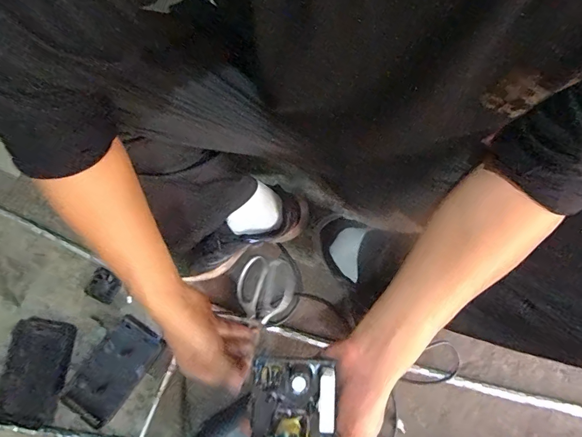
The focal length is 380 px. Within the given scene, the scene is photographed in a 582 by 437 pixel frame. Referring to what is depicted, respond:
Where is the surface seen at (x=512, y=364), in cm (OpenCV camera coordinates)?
(37.8, 24.8, 63.4)

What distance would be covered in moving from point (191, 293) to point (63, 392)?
38.5cm

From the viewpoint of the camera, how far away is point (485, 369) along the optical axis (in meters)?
0.631

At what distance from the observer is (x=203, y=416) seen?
2.014 feet

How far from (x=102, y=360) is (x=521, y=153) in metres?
0.685

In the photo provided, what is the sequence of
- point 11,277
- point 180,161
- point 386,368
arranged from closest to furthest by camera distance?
point 386,368, point 180,161, point 11,277

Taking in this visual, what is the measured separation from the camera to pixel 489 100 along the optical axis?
0.258 meters

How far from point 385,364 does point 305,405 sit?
0.084m

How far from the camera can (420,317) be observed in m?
0.352

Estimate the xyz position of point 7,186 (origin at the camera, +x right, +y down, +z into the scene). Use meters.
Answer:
(-0.543, -0.062, 0.735)

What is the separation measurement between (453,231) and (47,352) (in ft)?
2.219

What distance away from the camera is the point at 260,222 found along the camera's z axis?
58.2cm

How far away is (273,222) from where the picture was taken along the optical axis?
0.593 meters

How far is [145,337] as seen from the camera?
639 millimetres

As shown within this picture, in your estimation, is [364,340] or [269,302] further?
[269,302]

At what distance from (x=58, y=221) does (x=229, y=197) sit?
37.1 centimetres

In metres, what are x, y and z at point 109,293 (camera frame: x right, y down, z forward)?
(-0.319, 0.131, 0.670)

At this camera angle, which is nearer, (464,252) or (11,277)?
(464,252)

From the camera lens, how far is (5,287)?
681 millimetres

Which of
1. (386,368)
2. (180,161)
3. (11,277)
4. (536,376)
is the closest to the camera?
(386,368)

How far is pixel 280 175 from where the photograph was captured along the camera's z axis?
67.9 centimetres

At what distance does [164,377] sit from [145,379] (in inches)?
1.40

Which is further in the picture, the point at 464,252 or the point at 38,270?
the point at 38,270
